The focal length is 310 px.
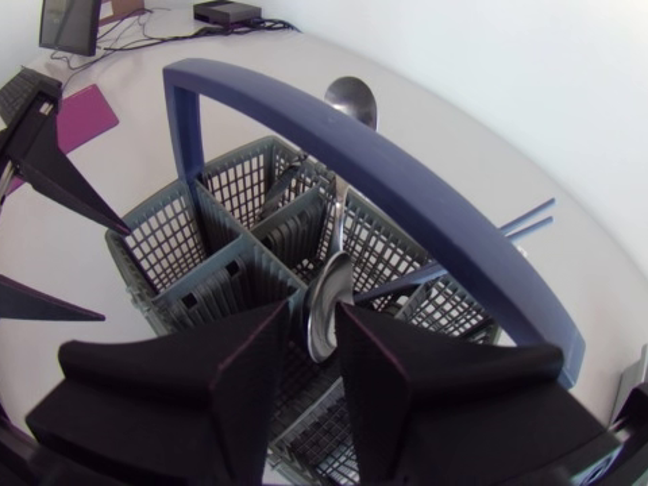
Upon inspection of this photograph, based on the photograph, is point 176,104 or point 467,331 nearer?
point 176,104

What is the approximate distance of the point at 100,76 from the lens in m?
0.502

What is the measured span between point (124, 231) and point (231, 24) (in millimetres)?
822

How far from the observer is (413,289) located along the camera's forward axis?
18.7 centimetres

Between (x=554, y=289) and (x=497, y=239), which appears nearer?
(x=497, y=239)

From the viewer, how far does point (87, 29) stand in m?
0.407

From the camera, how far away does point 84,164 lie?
13.49 inches

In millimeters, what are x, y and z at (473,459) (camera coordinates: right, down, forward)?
(22, 32, 33)

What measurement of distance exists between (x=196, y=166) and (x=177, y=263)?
93 mm

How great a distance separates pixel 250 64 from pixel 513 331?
2.183ft

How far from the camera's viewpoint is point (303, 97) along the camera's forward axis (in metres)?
0.088

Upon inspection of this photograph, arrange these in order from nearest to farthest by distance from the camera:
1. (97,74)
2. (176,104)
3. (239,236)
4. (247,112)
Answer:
(247,112), (176,104), (239,236), (97,74)

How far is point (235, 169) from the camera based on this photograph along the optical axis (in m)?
0.226

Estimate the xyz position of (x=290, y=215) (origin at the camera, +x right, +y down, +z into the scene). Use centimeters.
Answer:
(-2.3, -1.9, 21.2)

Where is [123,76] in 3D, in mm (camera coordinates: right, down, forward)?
(-447, -368, 502)

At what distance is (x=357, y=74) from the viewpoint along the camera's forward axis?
1.898 feet

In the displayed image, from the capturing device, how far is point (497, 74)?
46.6 cm

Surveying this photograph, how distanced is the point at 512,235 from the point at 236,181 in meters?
0.196

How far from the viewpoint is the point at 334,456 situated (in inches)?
7.88

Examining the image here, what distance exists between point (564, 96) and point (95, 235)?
76.4 cm

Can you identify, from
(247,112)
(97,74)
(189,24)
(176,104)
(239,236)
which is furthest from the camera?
(189,24)

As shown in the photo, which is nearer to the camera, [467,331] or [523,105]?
[467,331]

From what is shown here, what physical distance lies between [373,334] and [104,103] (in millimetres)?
630
